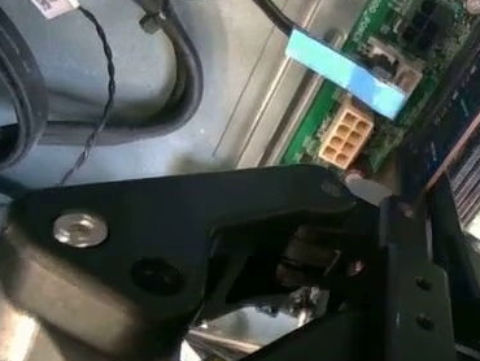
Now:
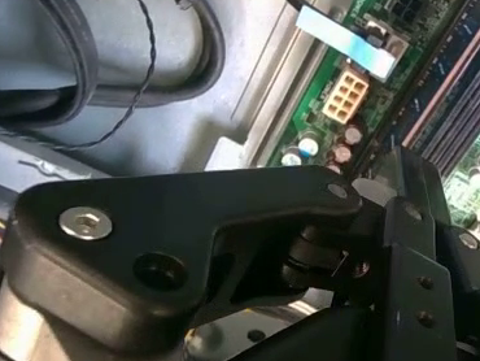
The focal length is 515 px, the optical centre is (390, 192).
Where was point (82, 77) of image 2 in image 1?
[24, 115]
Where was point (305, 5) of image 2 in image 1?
[296, 29]
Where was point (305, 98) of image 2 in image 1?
[298, 134]
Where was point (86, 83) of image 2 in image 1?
[30, 122]
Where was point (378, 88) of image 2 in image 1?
[385, 125]
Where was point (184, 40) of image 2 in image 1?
[156, 66]
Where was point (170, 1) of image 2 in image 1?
[134, 23]
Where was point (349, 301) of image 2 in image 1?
on the gripper
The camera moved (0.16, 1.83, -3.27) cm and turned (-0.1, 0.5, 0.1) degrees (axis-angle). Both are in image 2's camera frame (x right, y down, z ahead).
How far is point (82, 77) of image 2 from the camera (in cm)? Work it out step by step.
Same point in image 1: (24, 115)
Lens distortion: too large to triangulate
Depth ≈ 17.6 cm
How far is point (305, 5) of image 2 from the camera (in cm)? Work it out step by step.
Same point in image 1: (296, 29)
Lens distortion: small
Corrected for the turn = (296, 29) rotated by (0.1, -0.5, -0.1) degrees = (291, 28)
Shift in y = 28 - 5 = 23 px
Pixels from centre = 28 - 192 = -164 px
Depth = (focal length * move down - pixels from centre * move ahead) / shift = (515 * 1.83 - (-164) * (-3.27)) / 23 = (942.45 - 536.28) / 23 = 406.17 / 23 = 17.7 cm
